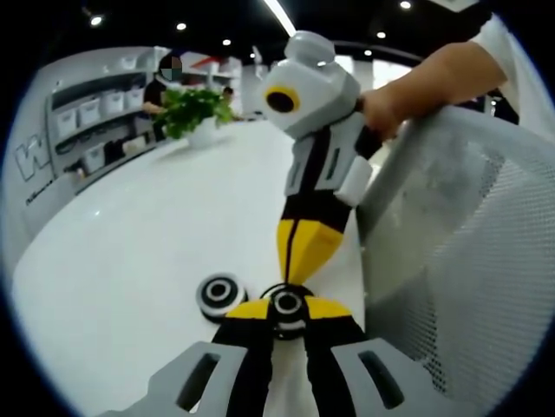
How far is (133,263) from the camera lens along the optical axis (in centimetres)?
17.5

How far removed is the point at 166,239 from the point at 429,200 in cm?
32.7

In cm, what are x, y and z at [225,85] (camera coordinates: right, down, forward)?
(-127.5, -278.8, 319.9)

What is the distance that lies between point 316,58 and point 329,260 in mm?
184

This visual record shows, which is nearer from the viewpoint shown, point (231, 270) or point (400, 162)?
point (231, 270)

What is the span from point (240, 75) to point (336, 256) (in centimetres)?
496.6

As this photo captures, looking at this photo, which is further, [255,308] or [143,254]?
[143,254]

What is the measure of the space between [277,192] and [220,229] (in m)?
0.122

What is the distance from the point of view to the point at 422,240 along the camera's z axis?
0.141 m

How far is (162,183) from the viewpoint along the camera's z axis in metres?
0.399

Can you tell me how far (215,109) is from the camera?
634 millimetres

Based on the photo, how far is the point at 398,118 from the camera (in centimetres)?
15.1

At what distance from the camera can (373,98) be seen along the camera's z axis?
14.2 centimetres

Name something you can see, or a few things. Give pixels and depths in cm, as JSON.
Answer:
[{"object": "wheel", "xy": [286, 306], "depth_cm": 12.2}]

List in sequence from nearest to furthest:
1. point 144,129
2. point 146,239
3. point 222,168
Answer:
point 146,239 < point 222,168 < point 144,129

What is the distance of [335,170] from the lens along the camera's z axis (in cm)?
11.6

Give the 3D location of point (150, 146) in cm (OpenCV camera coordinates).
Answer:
(-175.9, -87.5, 184.5)

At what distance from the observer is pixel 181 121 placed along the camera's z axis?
61.2 cm
